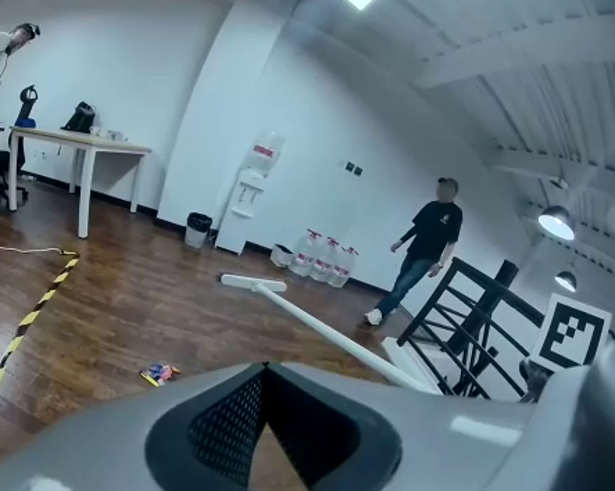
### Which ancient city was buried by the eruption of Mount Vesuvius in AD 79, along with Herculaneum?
Pompeii was buried by the eruption along with Herculaneum.

### Checking: how far is the trash at <158, 372> from my camera right now? Round it. Reply in plain English.
As far as I can tell, the trash at <158, 372> is 64 centimeters from the camera.

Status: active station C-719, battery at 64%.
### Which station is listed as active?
C-719

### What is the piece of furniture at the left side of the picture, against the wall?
A table with white legs

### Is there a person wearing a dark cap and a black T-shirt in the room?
Yes, there is.

### Depth reading at the point at <195, 314>? Round it. Reply in plain English.
From the viewpoint of this photo, the point at <195, 314> is 108 centimeters away.

### Please report the distance between the lens and the point at <139, 140>. Round it. Reply in plain English.
Along the camera's viewing axis, the point at <139, 140> is 168 centimeters out.

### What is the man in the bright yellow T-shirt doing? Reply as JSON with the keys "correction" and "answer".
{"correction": "The man's T-shirt is black, not bright yellow.", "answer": "He appears to be walking near the wall."}

